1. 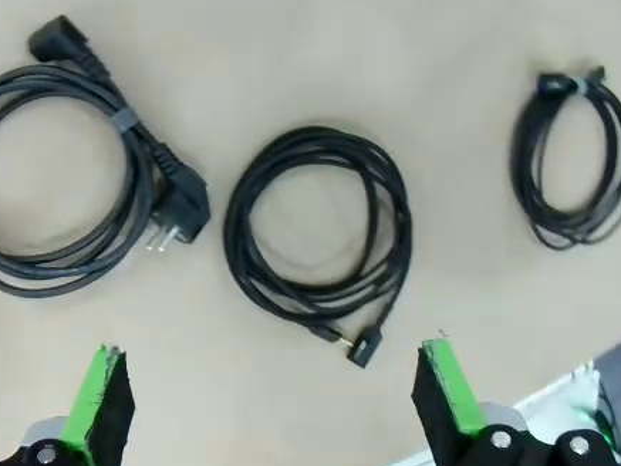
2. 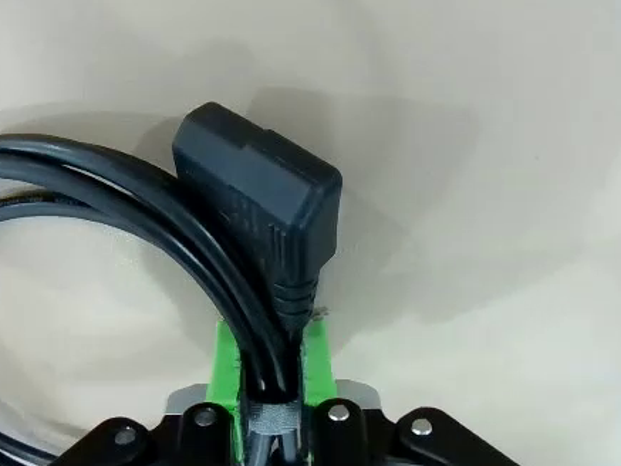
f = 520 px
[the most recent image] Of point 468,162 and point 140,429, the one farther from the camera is point 468,162.
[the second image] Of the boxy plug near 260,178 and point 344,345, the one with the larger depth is point 344,345.
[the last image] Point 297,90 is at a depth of 12.5 centimetres.
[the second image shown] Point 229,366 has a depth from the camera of 12.3 centimetres.
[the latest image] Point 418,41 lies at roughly 12.1 centimetres from the camera.
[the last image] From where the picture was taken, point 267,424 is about 13.6 centimetres away.
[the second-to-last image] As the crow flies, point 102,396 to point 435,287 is 34.1 centimetres.
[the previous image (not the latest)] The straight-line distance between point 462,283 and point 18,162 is 35.8 centimetres.
